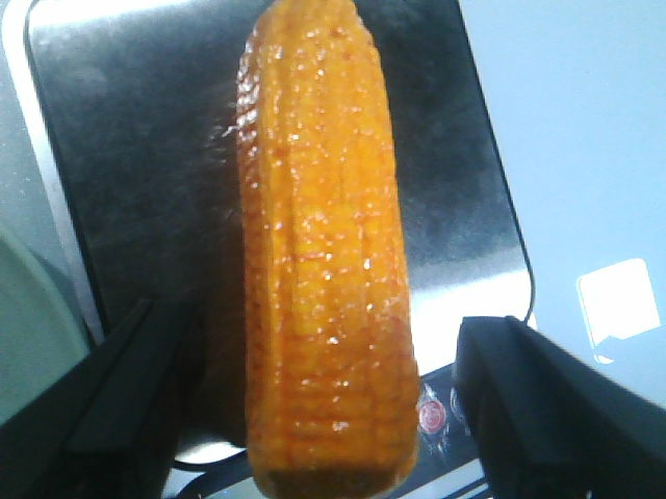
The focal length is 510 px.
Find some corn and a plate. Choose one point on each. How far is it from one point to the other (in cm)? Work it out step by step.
Corn: pixel (331, 397), depth: about 10.2 cm
Plate: pixel (43, 338), depth: about 14.8 cm
Difference across the image: about 8.3 cm
Depth difference = 14.8 - 10.2 = 4.6 cm
Total distance = sqrt(difference across the image^2 + depth difference^2) = sqrt(8.3^2 + 4.6^2) = 9.5 cm
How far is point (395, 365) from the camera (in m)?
0.107
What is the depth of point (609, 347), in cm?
24.0
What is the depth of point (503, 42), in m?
0.235
